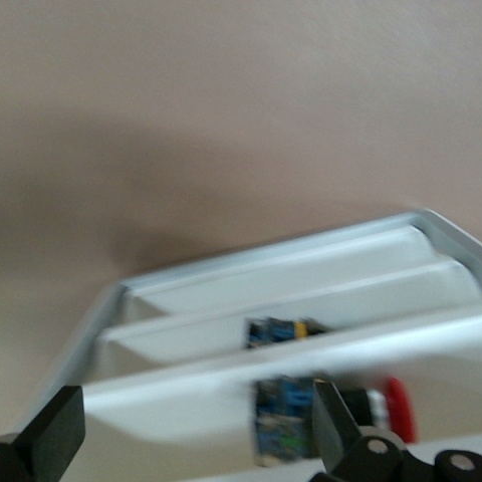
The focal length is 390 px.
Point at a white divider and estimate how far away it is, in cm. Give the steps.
Position in the image: (167, 340)
Opposite edges: (95, 355), (473, 279)
Size in pixels = √((473 - 95)² + (355 - 279)²) = 386 px
True size ≈ 25.2 cm
Distance = focal length · true size / size in pixels = 390 · 25.2 / 386 = 25.5 cm
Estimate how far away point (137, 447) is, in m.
0.225
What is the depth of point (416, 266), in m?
0.248
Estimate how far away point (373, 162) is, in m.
0.308
